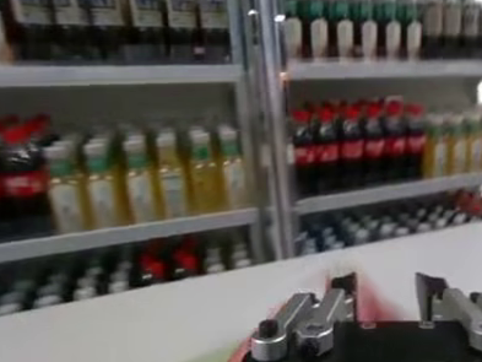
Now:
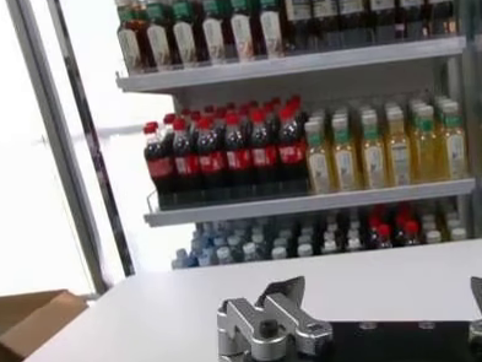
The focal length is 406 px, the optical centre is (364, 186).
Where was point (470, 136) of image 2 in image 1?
[248, 165]
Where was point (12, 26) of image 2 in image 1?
out of view
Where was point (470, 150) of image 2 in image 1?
[250, 178]
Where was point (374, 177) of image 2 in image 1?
[142, 210]
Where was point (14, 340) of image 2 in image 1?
out of view
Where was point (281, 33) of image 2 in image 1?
[5, 36]
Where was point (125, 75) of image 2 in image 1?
out of view
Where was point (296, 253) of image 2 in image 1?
[33, 307]
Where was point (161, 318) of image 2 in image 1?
out of view
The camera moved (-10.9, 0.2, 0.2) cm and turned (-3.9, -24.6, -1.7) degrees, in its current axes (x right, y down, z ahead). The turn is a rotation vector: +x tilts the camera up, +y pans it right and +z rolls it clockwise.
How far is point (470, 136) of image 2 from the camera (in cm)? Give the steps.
Same point in image 1: (248, 165)
Lens distortion: small
Corrected for the turn = (248, 165) rotated by (3.9, 24.6, 1.7) degrees = (427, 137)
Parallax in x = 427 - 470 = -43 px
Pixels from centre = 427 - 364 = 63 px
Depth = (focal length · move right - pixels from centre · move ahead) / parallax = (406 · (-10.9) - 63 · 0.2) / (-43) = (-4425.4 - 12.6) / (-43) = -4438 / (-43) = 103.2 cm
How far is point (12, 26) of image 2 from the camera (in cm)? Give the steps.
Same point in image 1: out of view, so can't triangulate
Depth ≈ 158.9 cm
